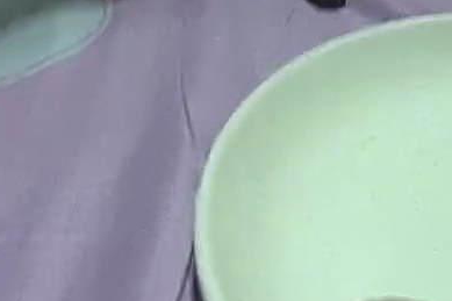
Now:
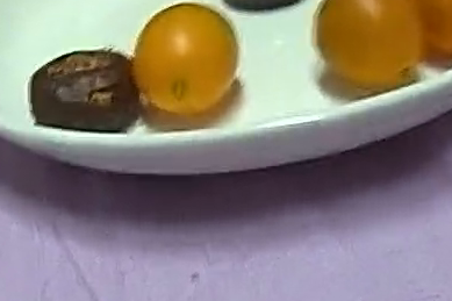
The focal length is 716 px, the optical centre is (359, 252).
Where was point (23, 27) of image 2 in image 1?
[290, 175]
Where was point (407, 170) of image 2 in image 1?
out of view
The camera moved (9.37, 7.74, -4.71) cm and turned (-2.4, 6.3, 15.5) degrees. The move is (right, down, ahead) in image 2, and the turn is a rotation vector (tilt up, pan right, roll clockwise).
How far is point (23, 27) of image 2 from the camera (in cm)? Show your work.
In image 1: (290, 175)
Lens distortion: too large to triangulate
Depth ≈ 28.1 cm
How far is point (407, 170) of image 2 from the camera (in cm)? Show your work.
In image 1: out of view, so can't triangulate
Depth ≈ 21.9 cm
